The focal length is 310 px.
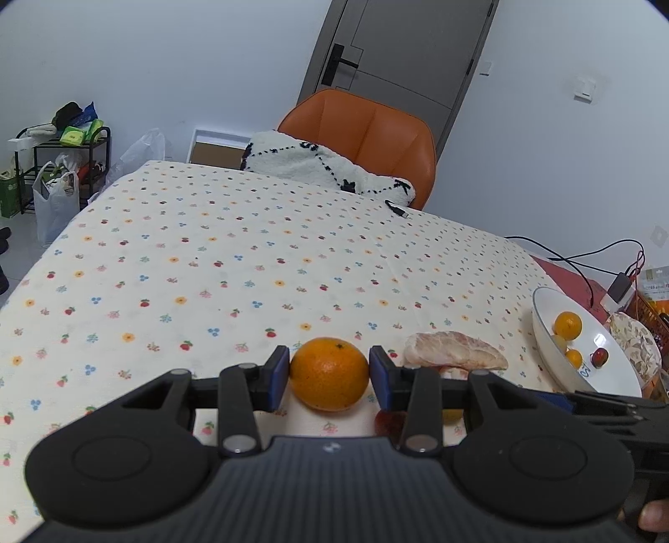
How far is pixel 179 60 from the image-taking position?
3.786ft

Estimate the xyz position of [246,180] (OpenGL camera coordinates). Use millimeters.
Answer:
(-120, 139, -412)

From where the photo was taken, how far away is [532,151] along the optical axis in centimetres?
105.0

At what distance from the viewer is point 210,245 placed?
0.262 m

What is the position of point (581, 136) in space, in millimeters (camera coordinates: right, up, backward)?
(947, 542, -797)

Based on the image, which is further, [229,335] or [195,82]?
[195,82]

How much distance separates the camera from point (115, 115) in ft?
4.018

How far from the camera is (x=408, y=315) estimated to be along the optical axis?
268 millimetres

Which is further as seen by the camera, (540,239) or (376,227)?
(540,239)

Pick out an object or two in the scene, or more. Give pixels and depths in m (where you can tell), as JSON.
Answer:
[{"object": "red fruit", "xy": [599, 356]}, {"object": "orange chair", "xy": [368, 133], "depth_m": 0.888}]

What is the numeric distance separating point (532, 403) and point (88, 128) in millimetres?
1873

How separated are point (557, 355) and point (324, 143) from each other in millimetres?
848

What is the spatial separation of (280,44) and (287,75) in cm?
18.1

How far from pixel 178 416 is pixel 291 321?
0.500ft

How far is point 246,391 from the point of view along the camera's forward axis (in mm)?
85

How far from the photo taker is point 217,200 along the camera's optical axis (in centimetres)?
33.6

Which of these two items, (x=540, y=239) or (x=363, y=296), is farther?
(x=540, y=239)

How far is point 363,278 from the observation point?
29.6 cm
